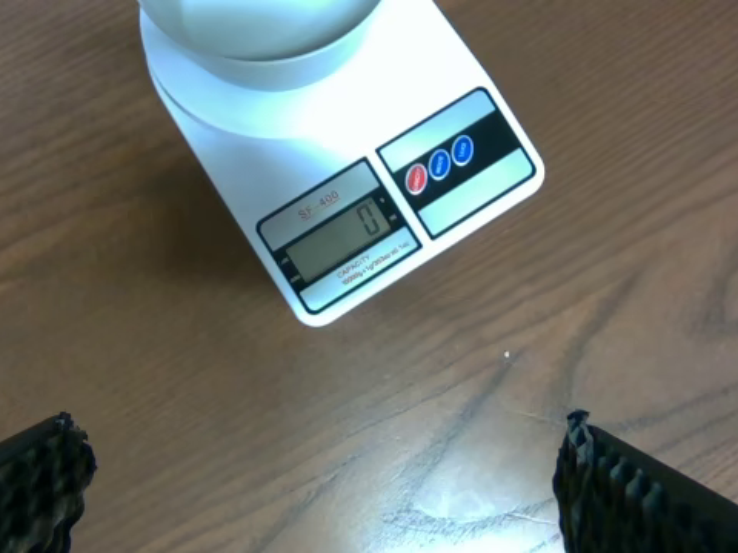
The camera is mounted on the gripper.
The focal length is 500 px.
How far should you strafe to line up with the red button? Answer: right by 0.047 m
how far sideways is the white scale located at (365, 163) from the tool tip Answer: right by 0.020 m
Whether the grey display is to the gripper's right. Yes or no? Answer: yes
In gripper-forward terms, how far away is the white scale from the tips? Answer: about 0.185 m
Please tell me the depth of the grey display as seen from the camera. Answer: about 0.255 m
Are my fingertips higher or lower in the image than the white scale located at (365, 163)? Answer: lower
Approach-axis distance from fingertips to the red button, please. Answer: about 0.183 m
